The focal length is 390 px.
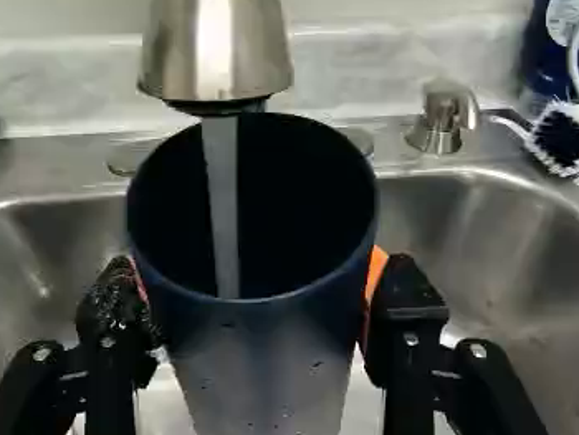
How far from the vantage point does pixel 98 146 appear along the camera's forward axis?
389 mm

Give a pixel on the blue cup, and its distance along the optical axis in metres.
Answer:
(258, 401), 0.118 metres

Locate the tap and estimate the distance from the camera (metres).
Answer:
[217,19], 0.111 metres

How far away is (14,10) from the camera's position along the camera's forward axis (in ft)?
1.161

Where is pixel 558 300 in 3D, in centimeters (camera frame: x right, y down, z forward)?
(23.1, 6.9, 37.3)

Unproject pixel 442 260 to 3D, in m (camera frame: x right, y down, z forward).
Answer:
(0.157, 0.042, 0.435)

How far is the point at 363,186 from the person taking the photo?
11.8 cm

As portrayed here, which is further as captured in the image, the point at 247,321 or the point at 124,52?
the point at 124,52

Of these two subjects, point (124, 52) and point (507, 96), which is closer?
point (124, 52)

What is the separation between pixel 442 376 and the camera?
127mm

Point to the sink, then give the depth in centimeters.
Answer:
(507, 235), 39.1 centimeters

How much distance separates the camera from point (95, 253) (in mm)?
375

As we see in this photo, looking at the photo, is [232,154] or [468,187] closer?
[232,154]

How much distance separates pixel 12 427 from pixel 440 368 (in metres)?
0.118

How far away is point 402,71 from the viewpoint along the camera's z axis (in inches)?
17.26

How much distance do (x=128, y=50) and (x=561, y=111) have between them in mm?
410

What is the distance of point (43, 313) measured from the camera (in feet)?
1.182

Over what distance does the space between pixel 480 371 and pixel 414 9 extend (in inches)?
16.02

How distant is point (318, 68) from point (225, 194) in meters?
0.329

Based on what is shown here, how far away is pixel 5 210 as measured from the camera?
0.329 metres
